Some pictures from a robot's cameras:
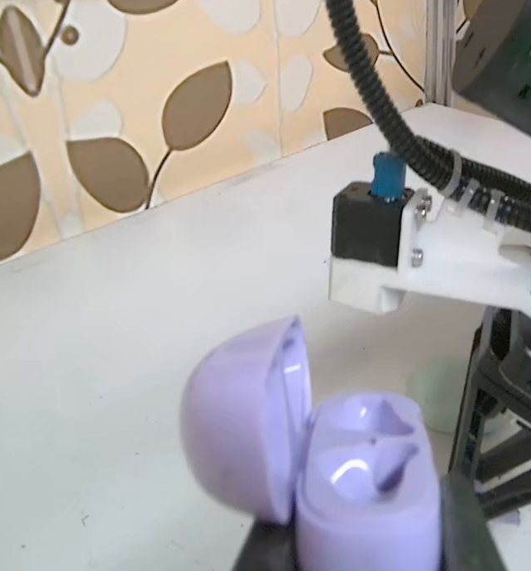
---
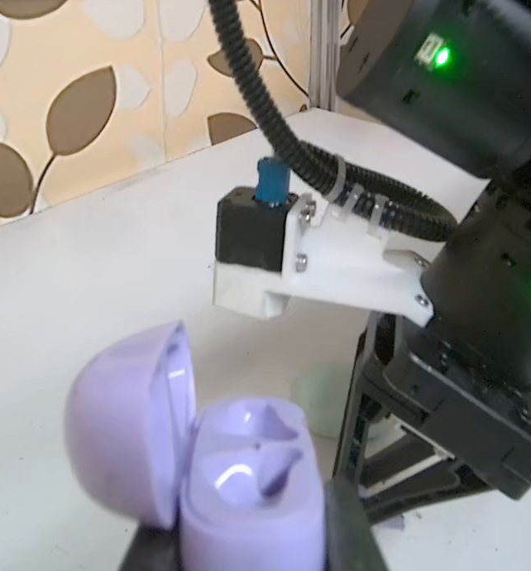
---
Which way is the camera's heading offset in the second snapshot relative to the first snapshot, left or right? right
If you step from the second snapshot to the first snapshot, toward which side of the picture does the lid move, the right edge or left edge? right edge
